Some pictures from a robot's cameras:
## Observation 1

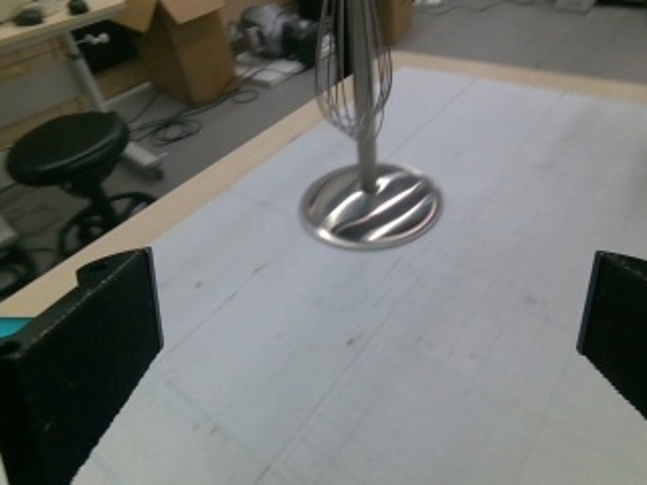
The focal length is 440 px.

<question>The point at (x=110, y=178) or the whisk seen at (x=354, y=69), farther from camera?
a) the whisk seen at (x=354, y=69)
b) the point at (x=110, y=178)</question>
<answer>b</answer>
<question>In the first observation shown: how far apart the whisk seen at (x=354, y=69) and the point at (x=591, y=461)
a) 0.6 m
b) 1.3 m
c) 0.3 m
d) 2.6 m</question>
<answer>c</answer>
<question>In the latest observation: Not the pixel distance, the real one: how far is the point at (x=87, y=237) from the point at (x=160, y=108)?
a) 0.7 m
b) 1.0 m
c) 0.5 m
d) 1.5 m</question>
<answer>b</answer>
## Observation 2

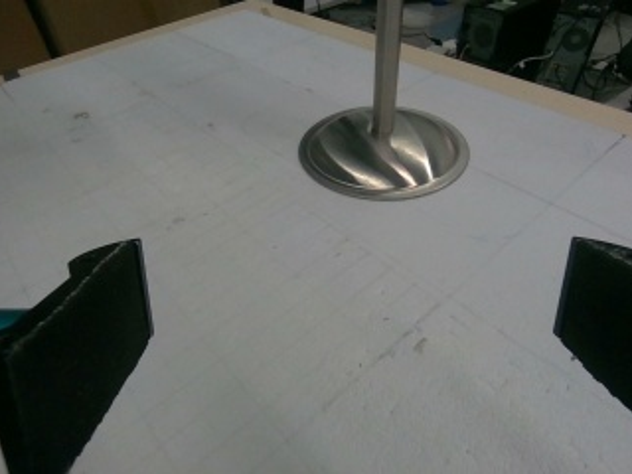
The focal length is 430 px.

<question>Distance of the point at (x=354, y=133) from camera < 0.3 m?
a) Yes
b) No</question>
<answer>b</answer>
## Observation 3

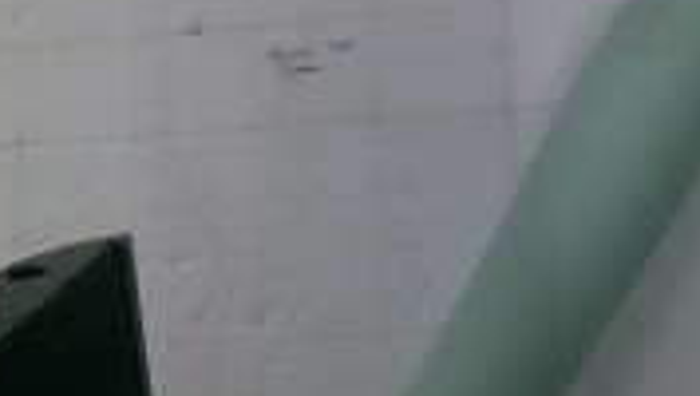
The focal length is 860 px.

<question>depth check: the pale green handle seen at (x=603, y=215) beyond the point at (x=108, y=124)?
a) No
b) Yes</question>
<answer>a</answer>
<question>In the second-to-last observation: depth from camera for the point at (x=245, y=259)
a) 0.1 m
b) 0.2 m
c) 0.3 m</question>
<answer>c</answer>
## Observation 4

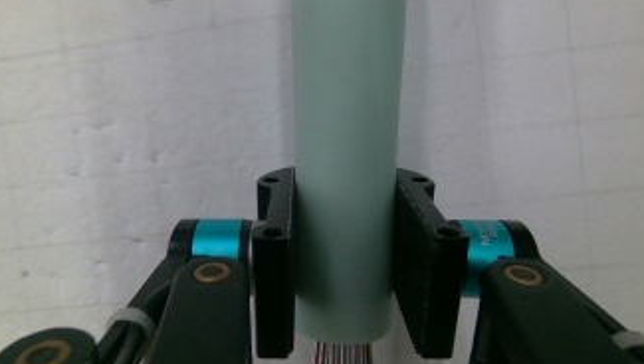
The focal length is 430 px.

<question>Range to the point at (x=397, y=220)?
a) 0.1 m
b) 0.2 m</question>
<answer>a</answer>
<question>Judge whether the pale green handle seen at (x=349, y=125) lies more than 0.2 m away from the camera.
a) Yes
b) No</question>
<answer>b</answer>
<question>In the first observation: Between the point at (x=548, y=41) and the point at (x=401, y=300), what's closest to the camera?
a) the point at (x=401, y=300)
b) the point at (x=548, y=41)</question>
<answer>a</answer>
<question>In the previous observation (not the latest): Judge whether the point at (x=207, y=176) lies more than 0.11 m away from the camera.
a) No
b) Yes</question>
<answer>b</answer>
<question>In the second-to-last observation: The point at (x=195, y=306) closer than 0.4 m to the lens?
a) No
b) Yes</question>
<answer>b</answer>
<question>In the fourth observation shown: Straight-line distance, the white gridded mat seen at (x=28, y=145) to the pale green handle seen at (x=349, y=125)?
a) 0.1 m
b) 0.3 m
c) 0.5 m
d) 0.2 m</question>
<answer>a</answer>
